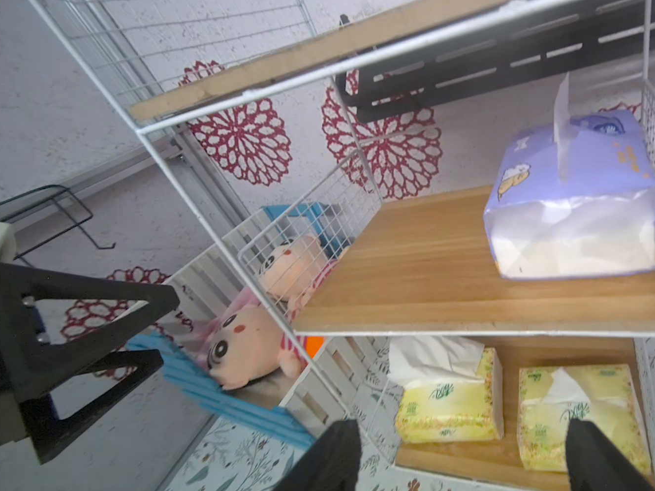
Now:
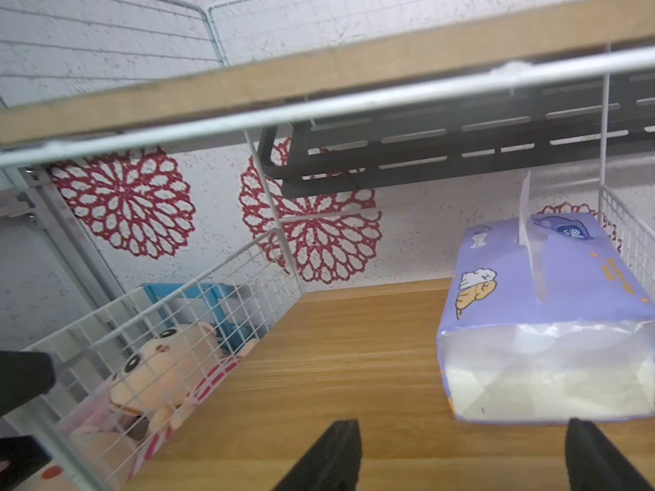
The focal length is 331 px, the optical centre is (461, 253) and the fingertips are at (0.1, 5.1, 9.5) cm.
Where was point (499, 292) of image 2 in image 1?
[531, 179]
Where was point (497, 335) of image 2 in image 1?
[528, 211]
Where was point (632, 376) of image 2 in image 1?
[635, 237]
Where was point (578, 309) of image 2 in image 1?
[591, 186]
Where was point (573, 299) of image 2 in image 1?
[588, 179]
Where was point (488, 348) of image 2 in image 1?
[522, 221]
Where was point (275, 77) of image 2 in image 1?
[352, 36]
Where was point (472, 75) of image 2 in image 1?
[487, 13]
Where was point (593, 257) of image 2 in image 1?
[614, 146]
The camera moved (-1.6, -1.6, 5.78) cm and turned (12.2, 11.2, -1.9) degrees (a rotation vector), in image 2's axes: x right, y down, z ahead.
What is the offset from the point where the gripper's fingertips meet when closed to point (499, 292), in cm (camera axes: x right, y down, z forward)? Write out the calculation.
Match in image 1: (531, 179)
Lens distortion: small, but non-square pixels can throw off triangulation
Depth by eye: about 16.5 cm
Right of the camera = (x - centre x) * depth / focal length = (499 - 461) * 16.5 / 331 = 1.9 cm
Down from the camera = (y - centre y) * depth / focal length = (292 - 253) * 16.5 / 331 = 1.9 cm
Offset = (right, down, depth) - fingertips = (1.9, 1.9, 16.5) - (0.1, 5.1, 9.5) = (1.8, -3.2, 7.0) cm
Is that point where the fingertips would close? no
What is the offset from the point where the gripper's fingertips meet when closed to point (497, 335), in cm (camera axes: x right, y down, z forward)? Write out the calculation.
Match in image 1: (528, 211)
Lens distortion: small, but non-square pixels can throw off triangulation
Depth by eye: about 15.1 cm
Right of the camera: about 1.7 cm
Down from the camera: about 3.5 cm
Offset = (right, down, depth) - fingertips = (1.7, 3.5, 15.1) - (0.1, 5.1, 9.5) = (1.6, -1.6, 5.6) cm
Is that point where the fingertips would close? no
